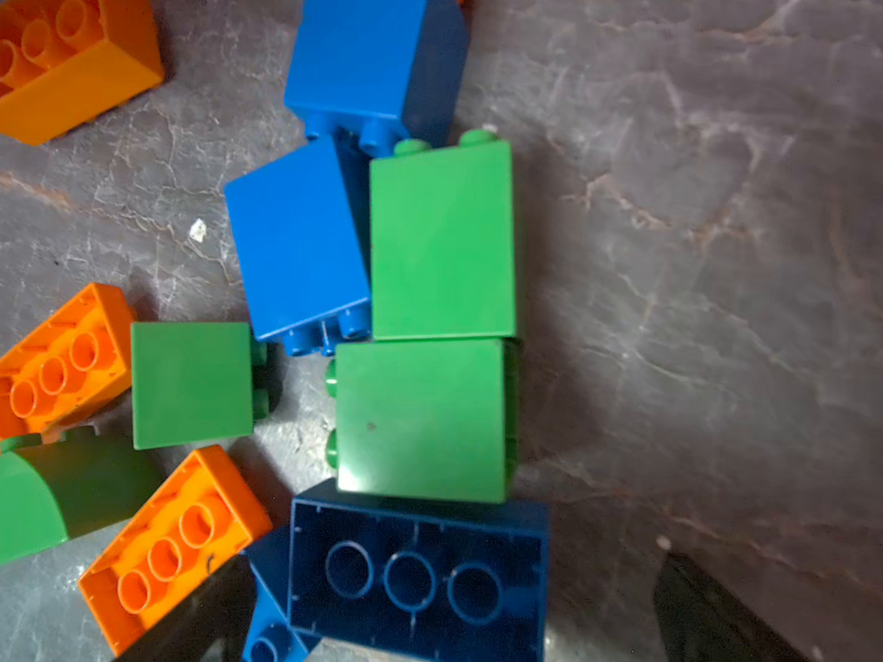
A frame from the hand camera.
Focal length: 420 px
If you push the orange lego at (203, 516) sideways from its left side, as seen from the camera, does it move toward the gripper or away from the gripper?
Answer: Toward the gripper.
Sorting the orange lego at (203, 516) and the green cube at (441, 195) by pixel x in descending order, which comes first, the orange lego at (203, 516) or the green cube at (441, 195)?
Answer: The green cube.
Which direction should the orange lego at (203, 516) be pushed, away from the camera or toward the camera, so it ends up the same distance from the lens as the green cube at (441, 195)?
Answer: Toward the camera.
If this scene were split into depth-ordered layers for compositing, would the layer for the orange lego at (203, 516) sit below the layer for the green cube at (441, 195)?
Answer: Yes.
